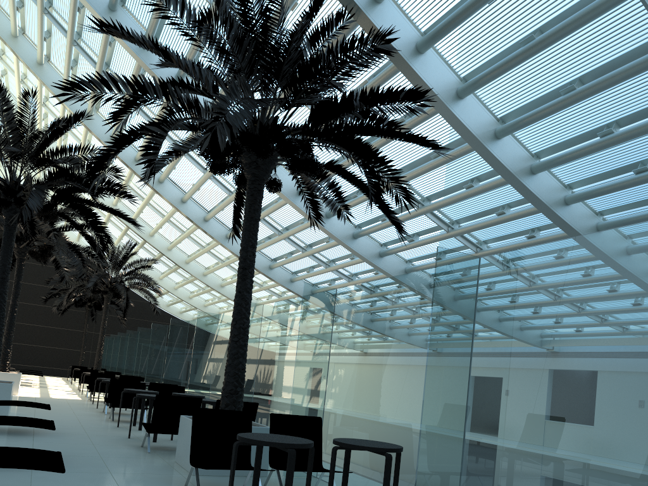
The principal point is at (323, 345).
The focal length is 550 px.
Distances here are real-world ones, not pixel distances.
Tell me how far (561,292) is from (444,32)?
545cm

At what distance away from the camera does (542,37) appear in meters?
7.31

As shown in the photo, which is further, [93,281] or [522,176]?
[93,281]

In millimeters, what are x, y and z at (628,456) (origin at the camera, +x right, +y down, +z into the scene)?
(2050, 748, 3719)

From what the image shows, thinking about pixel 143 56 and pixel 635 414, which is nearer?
pixel 635 414

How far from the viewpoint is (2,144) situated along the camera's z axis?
34.8 feet

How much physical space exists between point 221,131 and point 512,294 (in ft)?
11.4

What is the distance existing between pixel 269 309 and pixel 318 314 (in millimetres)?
2516

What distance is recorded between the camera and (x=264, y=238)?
19.1m

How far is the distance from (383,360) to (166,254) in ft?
66.2

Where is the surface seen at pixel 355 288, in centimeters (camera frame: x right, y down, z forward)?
(42, -76, 729)

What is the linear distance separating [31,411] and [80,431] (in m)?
3.46

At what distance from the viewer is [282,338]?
9.28 metres

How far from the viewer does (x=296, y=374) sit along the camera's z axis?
746 cm

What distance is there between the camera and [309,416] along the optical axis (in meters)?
6.85

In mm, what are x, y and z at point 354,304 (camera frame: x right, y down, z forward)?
(404, -539, 7262)

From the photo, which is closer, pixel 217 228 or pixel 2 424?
pixel 2 424

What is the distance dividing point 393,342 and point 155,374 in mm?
12921

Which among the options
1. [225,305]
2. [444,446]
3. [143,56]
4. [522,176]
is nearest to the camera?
[444,446]

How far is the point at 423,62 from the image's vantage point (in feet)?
28.0

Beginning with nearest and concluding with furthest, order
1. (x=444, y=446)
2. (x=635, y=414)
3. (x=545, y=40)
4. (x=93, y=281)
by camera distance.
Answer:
(x=635, y=414)
(x=444, y=446)
(x=545, y=40)
(x=93, y=281)

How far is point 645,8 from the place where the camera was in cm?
641

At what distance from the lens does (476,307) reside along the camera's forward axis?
5.20 metres
